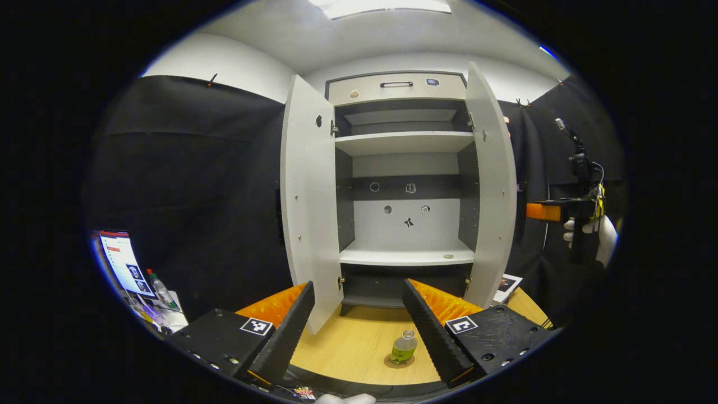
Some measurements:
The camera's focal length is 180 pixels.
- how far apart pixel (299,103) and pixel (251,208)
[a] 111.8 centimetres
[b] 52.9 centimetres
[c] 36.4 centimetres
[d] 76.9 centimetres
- d
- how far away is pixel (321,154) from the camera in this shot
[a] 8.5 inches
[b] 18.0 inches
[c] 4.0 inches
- b
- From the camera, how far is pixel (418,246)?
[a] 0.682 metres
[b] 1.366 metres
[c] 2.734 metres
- a
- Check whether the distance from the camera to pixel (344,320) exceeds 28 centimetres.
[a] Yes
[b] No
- a
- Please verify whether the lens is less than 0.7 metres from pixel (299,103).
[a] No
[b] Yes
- b
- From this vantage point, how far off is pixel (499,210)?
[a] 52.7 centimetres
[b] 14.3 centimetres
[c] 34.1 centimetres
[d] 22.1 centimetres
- c
